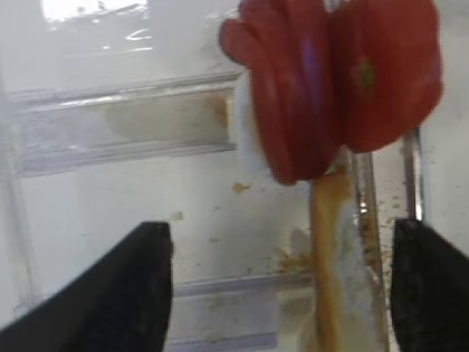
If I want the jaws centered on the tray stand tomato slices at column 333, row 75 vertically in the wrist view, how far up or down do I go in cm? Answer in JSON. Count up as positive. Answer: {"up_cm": 1.3}
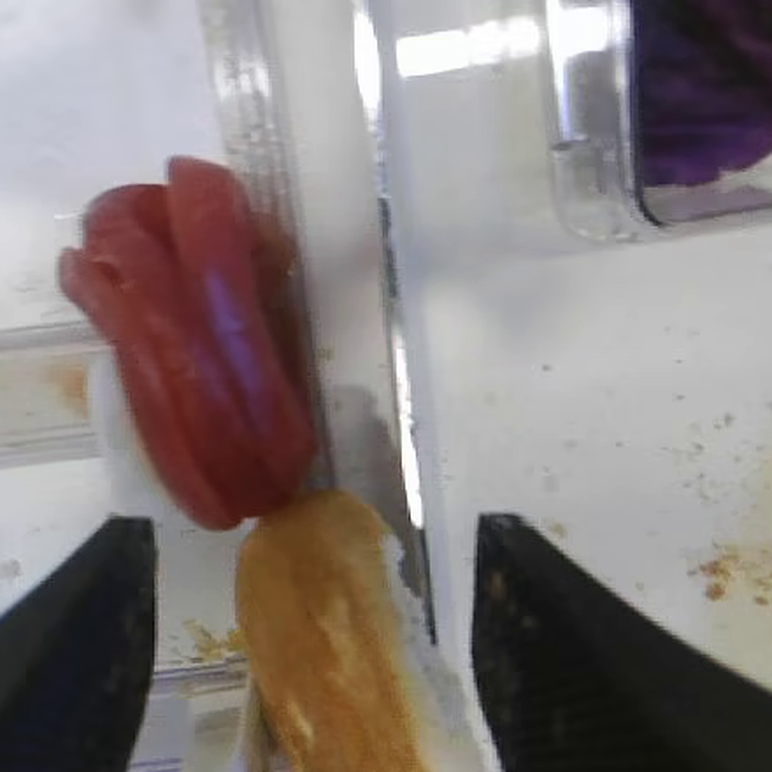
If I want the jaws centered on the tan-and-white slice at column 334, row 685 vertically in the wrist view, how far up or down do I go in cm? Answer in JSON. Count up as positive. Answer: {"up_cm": -6.4}
